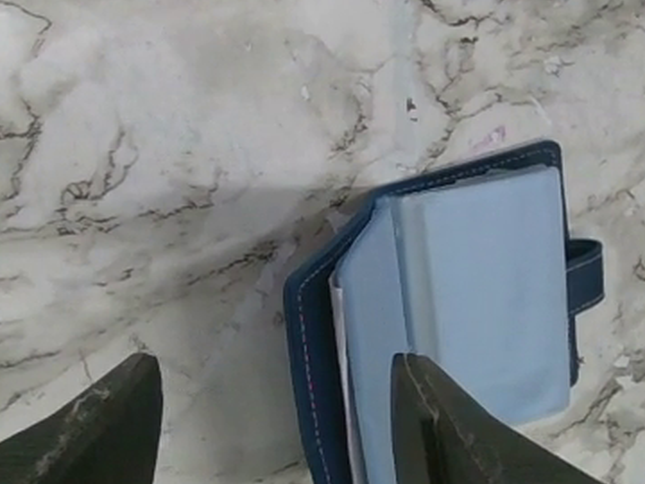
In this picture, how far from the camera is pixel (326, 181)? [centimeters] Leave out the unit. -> 25.9
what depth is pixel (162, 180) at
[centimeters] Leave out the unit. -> 23.6
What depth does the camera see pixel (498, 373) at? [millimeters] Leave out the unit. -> 285
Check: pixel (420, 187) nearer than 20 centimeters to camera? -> no
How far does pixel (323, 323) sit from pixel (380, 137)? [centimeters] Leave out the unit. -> 7.2
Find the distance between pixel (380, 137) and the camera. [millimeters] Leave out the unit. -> 264
